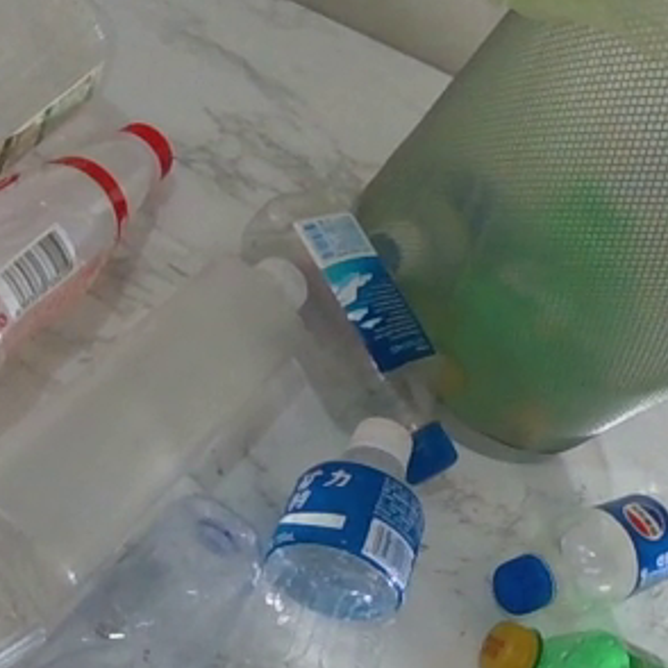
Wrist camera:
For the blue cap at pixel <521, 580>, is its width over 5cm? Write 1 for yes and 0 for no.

0

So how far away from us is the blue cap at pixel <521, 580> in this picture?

roughly 47.6cm

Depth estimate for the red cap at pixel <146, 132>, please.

roughly 43.3cm

